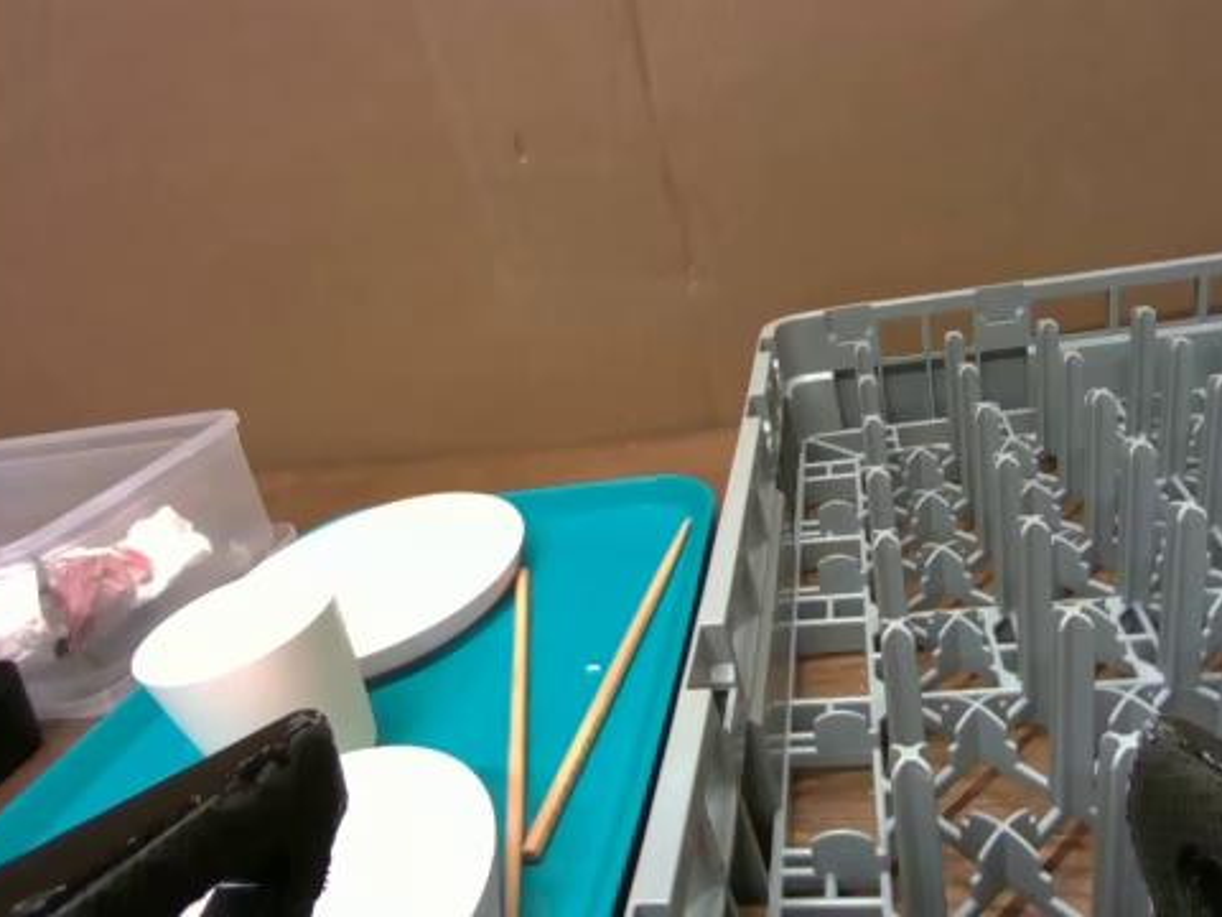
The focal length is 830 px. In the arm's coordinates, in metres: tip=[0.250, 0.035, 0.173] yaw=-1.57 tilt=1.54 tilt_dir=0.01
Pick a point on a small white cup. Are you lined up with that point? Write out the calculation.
Small white cup: at (243, 661)
Where the gripper would land if lowered straight down: below the picture
Error right in the picture ~ -0.209 m
Error up in the picture ~ 0.175 m
Picture right, in the arm's axes = (cos(yaw), sin(yaw)) = (cos(-1.57), sin(-1.57)) = (0.001, -1.000)
Picture up, in the arm's axes = (-sin(yaw), cos(yaw)) = (1.000, 0.001)
Move = error right * picture right + error up * picture up = -0.209 * (0.001, -1.000) + 0.175 * (1.000, 0.001) = (0.175, 0.209) m
New position = tip + move = (0.250, 0.035) + (0.175, 0.209) = (0.425, 0.244) m
Length of the move = sqrt(0.175**2 + 0.209**2) = 0.273 m
Lined up (within 0.02 m)? 0.273 >= 0.02, so no
